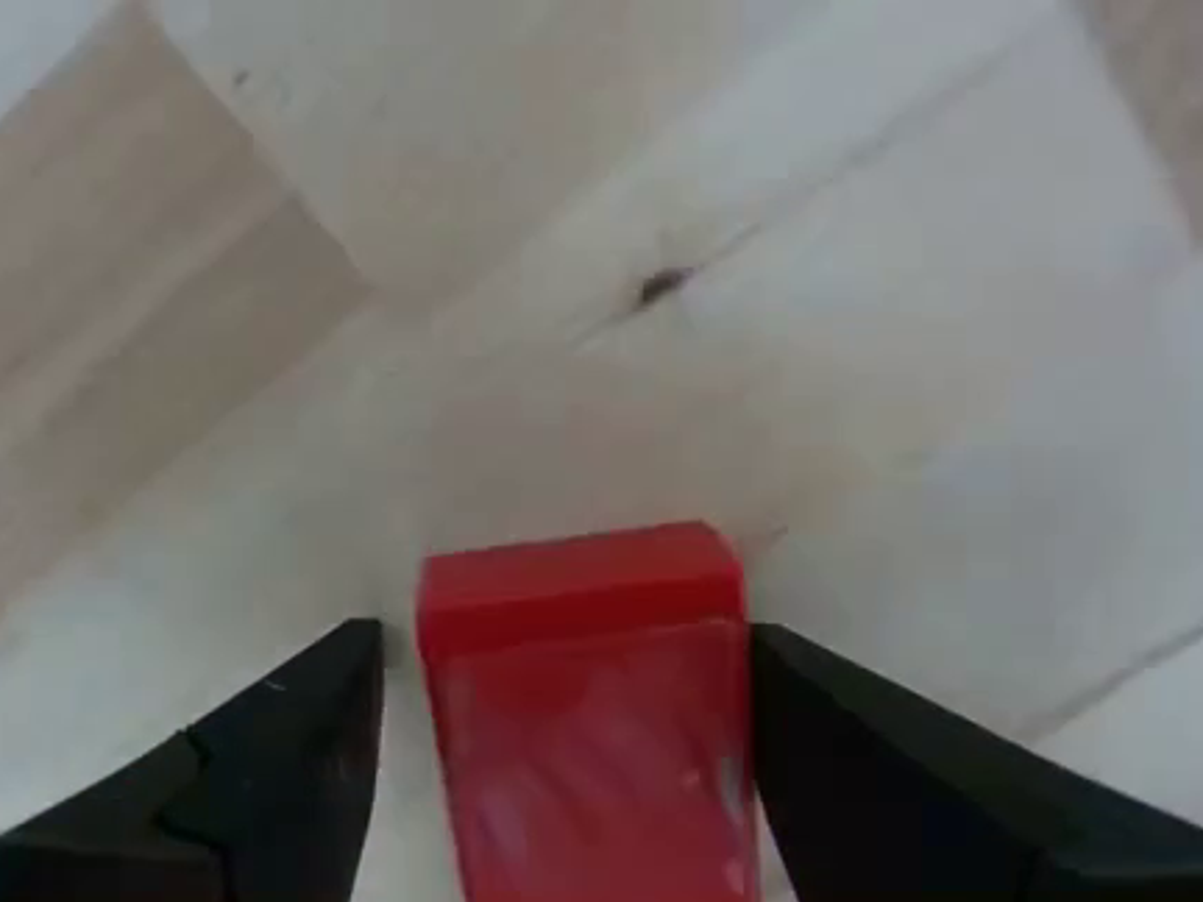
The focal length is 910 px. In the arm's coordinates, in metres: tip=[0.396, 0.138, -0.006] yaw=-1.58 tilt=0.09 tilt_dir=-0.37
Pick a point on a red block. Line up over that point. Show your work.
Red block: at (591, 739)
Where the gripper would land: (564, 659)
Offset right in the image ≈ 0.001 m
Offset up in the image ≈ -0.002 m
Image right, in the arm's axes = (cos(yaw), sin(yaw)) = (cos(-1.58), sin(-1.58)) = (-0.009, -1.000)
Image up, in the arm's axes = (-sin(yaw), cos(yaw)) = (1.000, -0.009)
Move = offset right × image right + offset up × image up = 0.001 × (-0.009, -1.000) + (-0.002) × (1.000, -0.009) = (-0.002, -0.001) m
Target = tip + move = (0.396, 0.138) + (-0.002, -0.001) = (0.394, 0.137) m
Length of the move = √((-0.002)² + (-0.001)²) = 0.002 m
Lined up to begin with (within 0.02 m)? 0.002 < 0.02, so yes
